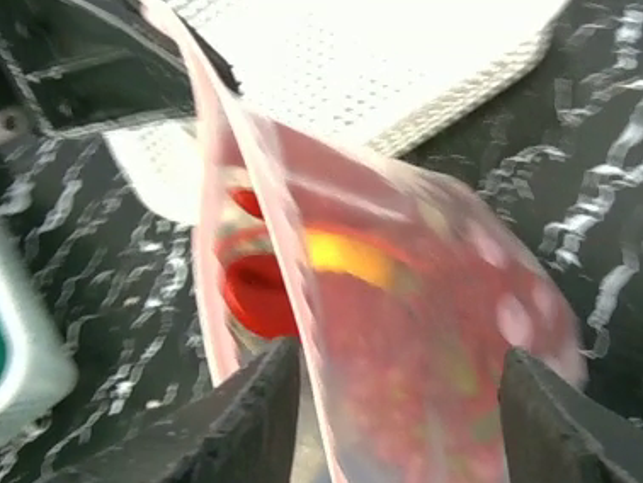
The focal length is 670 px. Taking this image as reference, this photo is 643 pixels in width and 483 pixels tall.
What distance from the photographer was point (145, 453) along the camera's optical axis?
88mm

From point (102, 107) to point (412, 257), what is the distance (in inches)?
4.97

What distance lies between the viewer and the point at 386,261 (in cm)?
24.8

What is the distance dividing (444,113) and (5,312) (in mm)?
337

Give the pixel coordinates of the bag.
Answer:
(421, 415)

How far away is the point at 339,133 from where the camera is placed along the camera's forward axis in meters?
0.55

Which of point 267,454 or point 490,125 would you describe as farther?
point 490,125

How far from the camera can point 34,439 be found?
0.56m

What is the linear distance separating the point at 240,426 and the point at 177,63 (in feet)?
0.48

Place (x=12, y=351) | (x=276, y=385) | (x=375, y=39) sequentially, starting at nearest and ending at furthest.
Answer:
(x=276, y=385)
(x=12, y=351)
(x=375, y=39)

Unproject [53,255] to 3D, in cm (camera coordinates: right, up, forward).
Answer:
(-23.3, -1.3, 61.5)

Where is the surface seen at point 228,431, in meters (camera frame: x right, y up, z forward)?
(-0.013, -0.027, 0.095)

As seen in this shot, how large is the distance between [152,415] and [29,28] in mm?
352

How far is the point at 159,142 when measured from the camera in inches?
21.58

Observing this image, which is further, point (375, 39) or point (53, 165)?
point (53, 165)

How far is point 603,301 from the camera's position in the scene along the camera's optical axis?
0.44m

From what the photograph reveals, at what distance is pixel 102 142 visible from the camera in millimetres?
640

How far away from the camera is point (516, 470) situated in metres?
0.12
